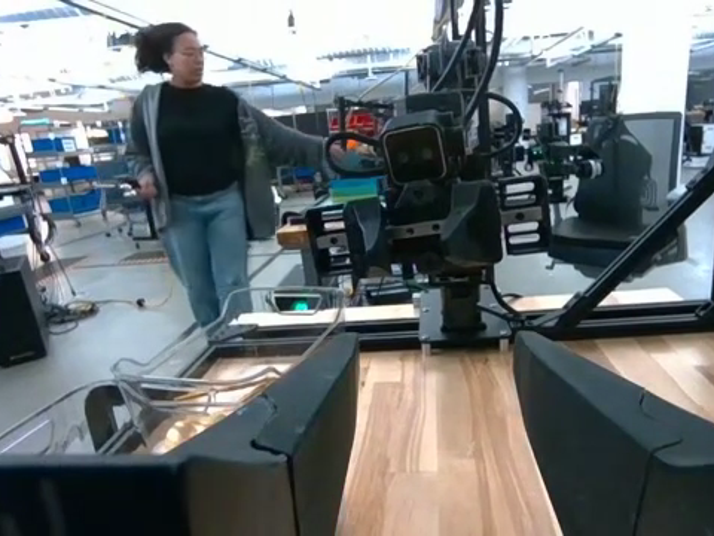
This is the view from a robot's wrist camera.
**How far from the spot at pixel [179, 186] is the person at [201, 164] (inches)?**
~5.5 inches

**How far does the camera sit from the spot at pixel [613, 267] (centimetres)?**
~63.1 centimetres

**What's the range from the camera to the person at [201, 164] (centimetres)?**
~218.0 centimetres

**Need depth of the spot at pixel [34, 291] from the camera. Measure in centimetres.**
~318.0 centimetres

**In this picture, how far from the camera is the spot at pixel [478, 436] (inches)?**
~18.9 inches

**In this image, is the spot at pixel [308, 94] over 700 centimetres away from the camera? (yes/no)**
no

